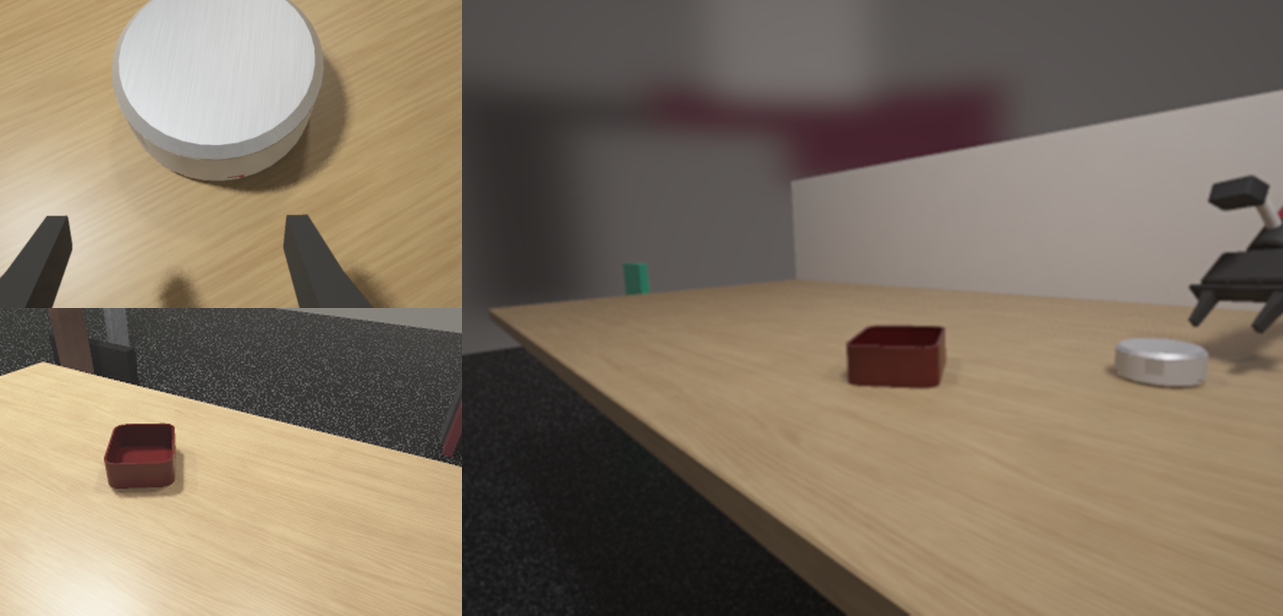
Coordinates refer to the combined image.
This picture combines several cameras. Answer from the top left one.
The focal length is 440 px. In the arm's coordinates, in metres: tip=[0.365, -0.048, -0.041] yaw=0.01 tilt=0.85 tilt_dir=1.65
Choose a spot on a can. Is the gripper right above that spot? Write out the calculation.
Can: at (218, 77)
Spot straight below the gripper: (191, 254)
Gap right in the image ≈ 0.013 m
Gap up in the image ≈ 0.062 m
Image right, in the arm's axes = (cos(yaw), sin(yaw)) = (cos(0.01), sin(0.01)) = (1.000, 0.010)
Image up, in the arm's axes = (-sin(yaw), cos(yaw)) = (-0.010, 1.000)
Move = gap right * image right + gap up * image up = 0.013 * (1.000, 0.010) + 0.062 * (-0.010, 1.000) = (0.012, 0.062) m
New position = tip + move = (0.365, -0.048) + (0.012, 0.062) = (0.377, 0.014) m
Length of the move = sqrt(0.012^2 + 0.062^2) = 0.063 m
Lined up (within 0.02 m)? 0.063 >= 0.02, so no
